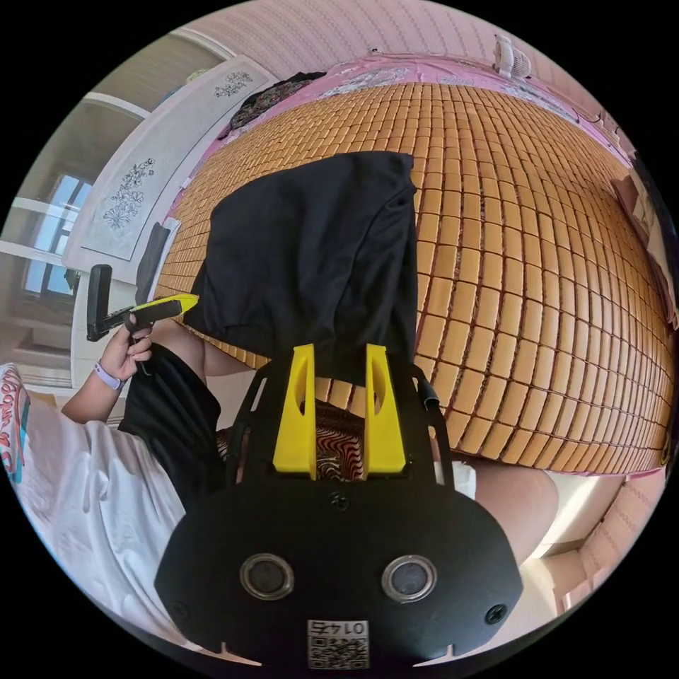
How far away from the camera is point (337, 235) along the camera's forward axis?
0.618 feet

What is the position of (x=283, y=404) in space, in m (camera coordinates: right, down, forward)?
(-0.023, 0.025, 0.078)

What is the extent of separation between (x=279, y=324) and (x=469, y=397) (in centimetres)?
20.9

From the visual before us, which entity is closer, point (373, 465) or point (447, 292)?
point (373, 465)

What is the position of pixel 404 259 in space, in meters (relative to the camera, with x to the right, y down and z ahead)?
(0.063, -0.084, 0.178)

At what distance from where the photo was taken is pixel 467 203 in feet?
0.525

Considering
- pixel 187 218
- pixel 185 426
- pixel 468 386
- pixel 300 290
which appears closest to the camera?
pixel 468 386

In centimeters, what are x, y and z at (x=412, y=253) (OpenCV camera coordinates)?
(7.2, -9.1, 17.7)

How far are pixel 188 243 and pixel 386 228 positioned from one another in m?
0.570

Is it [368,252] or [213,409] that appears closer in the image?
[368,252]

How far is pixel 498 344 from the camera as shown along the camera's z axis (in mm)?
145

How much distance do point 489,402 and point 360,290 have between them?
0.161 metres

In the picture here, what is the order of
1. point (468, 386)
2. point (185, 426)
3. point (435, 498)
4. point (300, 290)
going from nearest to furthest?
1. point (435, 498)
2. point (468, 386)
3. point (300, 290)
4. point (185, 426)

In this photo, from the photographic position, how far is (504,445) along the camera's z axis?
13.4 cm

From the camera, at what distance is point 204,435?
0.944ft

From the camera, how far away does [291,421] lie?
0.072 m

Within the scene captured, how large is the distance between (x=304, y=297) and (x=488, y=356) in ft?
0.613

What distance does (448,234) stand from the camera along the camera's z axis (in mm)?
171

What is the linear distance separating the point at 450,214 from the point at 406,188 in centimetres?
5.7

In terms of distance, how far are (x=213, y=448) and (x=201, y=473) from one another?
69mm

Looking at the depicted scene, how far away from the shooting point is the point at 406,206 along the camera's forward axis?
17.4cm

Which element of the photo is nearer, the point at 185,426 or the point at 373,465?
the point at 373,465

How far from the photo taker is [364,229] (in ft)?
0.584
